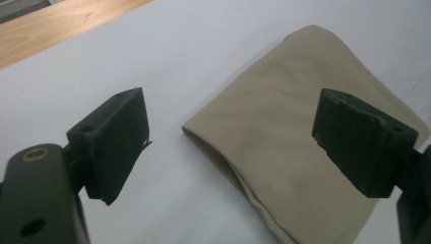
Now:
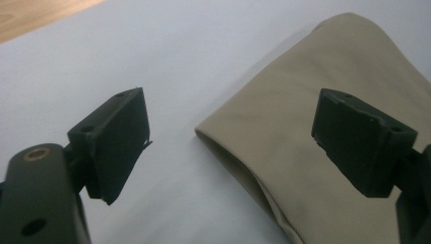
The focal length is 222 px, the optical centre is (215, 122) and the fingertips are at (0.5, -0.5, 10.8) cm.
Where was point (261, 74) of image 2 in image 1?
[238, 79]
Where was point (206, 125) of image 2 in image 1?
[192, 123]
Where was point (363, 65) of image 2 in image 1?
[325, 69]
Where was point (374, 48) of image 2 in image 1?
[334, 55]
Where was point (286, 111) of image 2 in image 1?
[259, 110]
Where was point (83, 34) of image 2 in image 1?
[88, 50]
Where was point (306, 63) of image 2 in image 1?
[276, 69]
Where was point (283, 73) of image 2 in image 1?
[256, 77]
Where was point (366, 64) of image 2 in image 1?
[327, 69]
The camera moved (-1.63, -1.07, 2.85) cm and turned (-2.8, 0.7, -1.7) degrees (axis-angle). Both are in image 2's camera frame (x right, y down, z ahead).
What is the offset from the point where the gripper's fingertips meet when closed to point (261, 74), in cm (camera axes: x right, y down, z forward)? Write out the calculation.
Same point in image 1: (238, 79)
Lens distortion: small
Without the rotation = (238, 79) rotated by (2.8, -0.7, 1.7) degrees = (237, 68)
Parallax in x = 237 - 261 = -24 px
Pixels from centre = 237 - 215 = 22 px
Depth = (focal length × move right - pixels from centre × move ahead) / parallax = (222 × (-1.63) - 22 × 2.85) / (-24) = (-361.86 - 62.7) / (-24) = -424.56 / (-24) = 17.7 cm
Right of the camera = (x - centre x) × depth / focal length = (261 - 215) × 17.7 / 222 = 3.7 cm
Down from the camera = (y - centre y) × depth / focal length = (74 - 122) × 17.7 / 222 = -3.8 cm
Offset = (right, down, depth) - fingertips = (3.7, -3.8, 17.7) - (0.5, -0.5, 10.8) = (3.2, -3.3, 6.9) cm
Between the fingers? no
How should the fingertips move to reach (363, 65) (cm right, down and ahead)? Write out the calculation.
Same point in image 1: (325, 69)
Lens distortion: small
Without the rotation = (325, 69) rotated by (2.8, -0.7, 1.7) degrees = (325, 61)
Parallax in x = 325 - 363 = -38 px
Pixels from centre = 325 - 215 = 110 px
Depth = (focal length × move right - pixels from centre × move ahead) / parallax = (222 × (-1.63) - 110 × 2.85) / (-38) = (-361.86 - 313.5) / (-38) = -675.36 / (-38) = 17.8 cm
Right of the camera = (x - centre x) × depth / focal length = (363 - 215) × 17.8 / 222 = 11.9 cm
Down from the camera = (y - centre y) × depth / focal length = (65 - 122) × 17.8 / 222 = -4.6 cm
Offset = (right, down, depth) - fingertips = (11.9, -4.6, 17.8) - (0.5, -0.5, 10.8) = (11.4, -4.1, 7.0) cm
Between the fingers? no
